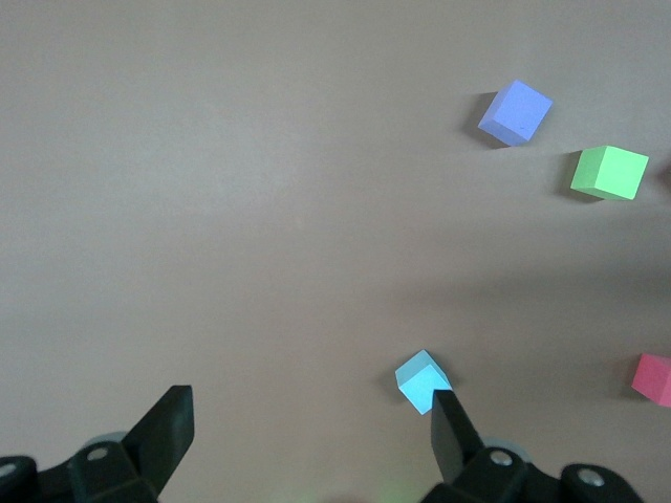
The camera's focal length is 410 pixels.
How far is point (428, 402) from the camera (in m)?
0.62
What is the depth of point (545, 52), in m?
0.59
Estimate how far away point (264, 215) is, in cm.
64.0
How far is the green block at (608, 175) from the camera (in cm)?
53.6
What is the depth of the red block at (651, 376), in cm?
62.9
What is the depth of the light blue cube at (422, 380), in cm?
64.4
